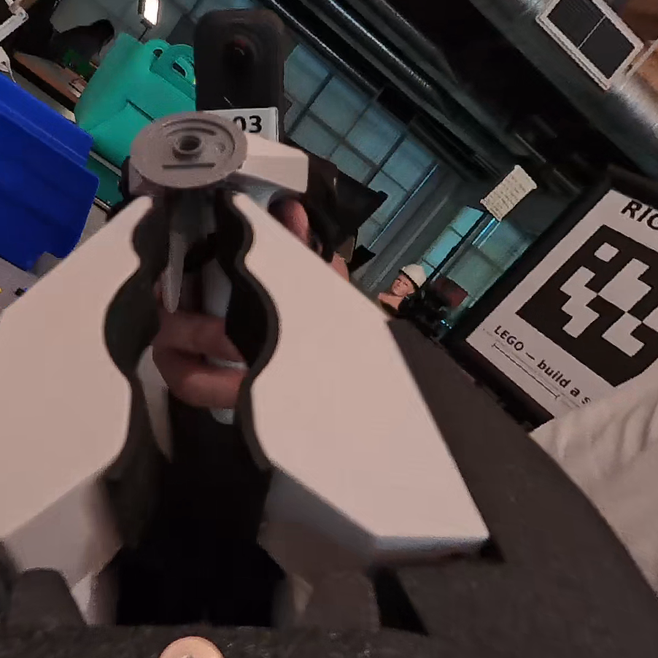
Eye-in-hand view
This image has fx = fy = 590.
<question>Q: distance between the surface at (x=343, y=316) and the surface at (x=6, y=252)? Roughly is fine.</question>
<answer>0.42 m</answer>
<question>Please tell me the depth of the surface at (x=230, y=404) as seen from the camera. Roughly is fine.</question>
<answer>Roughly 0.26 m.</answer>
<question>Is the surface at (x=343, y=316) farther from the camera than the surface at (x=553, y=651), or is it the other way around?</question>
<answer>It would be the surface at (x=343, y=316).</answer>
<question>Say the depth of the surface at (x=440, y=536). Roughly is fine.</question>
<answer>That's 0.07 m.</answer>
